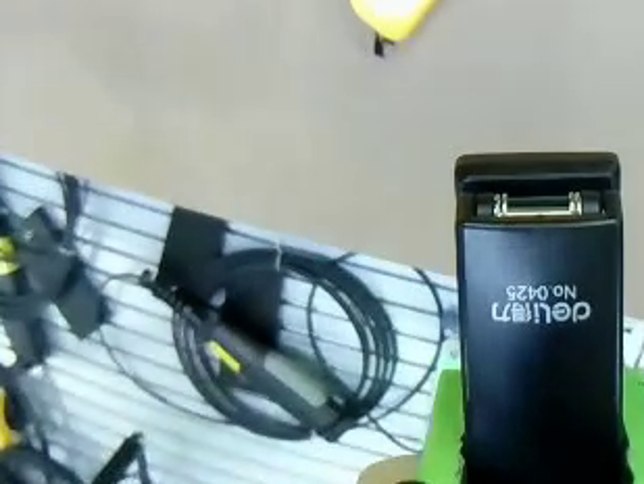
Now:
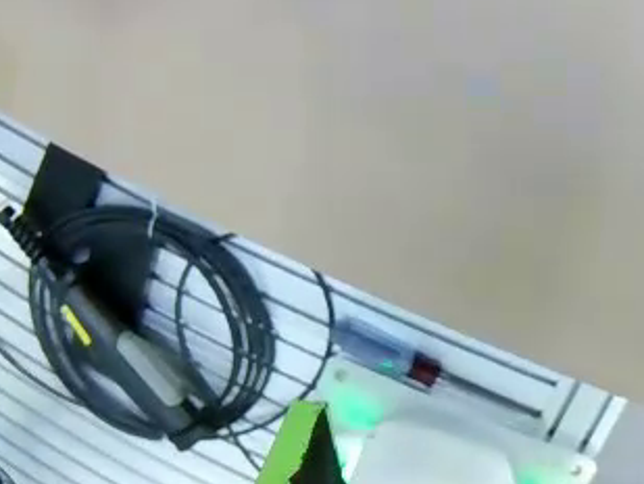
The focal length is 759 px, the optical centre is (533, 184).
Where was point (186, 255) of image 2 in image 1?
[310, 279]
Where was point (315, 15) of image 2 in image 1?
[400, 79]
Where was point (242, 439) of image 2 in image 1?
[381, 423]
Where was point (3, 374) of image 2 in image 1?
[156, 414]
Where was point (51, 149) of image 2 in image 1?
[177, 212]
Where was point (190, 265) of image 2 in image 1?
[315, 287]
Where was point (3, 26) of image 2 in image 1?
[135, 126]
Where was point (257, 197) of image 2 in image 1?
[378, 224]
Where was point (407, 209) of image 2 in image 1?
hidden
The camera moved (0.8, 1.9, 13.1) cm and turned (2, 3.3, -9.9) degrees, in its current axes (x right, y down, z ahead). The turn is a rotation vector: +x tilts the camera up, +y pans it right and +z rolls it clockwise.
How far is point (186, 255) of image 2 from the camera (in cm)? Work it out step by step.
In image 1: (310, 279)
Lens distortion: too large to triangulate
Estimated depth ≈ 56.8 cm
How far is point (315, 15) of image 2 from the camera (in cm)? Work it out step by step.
In image 1: (400, 79)
Lens distortion: too large to triangulate
Estimated depth ≈ 40.5 cm
